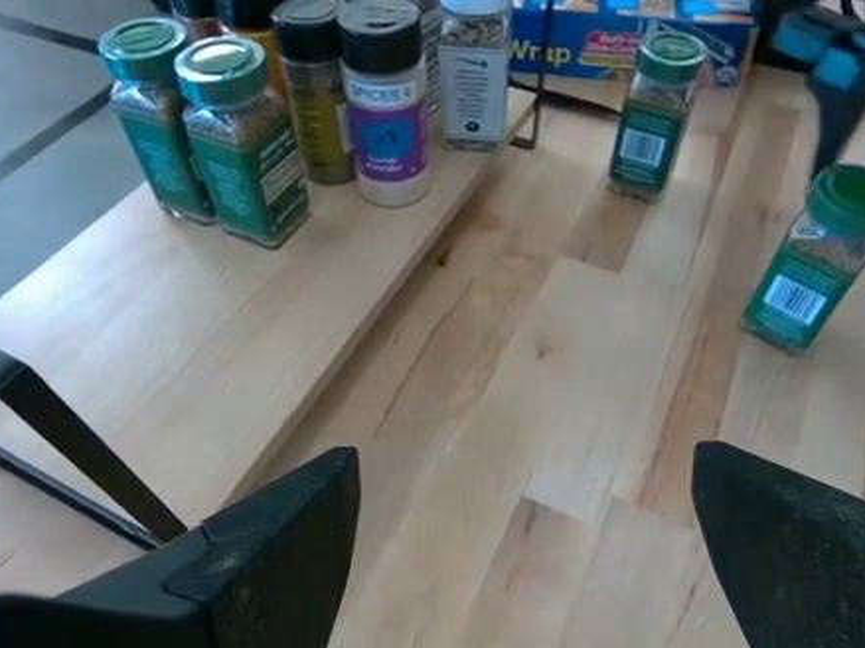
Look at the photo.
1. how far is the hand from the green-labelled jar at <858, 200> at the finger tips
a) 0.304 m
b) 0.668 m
a) 0.304 m
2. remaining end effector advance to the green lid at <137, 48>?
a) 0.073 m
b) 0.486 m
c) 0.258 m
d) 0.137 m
c) 0.258 m
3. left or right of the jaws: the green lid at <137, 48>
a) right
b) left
b) left
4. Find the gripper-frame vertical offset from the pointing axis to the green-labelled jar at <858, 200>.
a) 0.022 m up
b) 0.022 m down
a) 0.022 m up
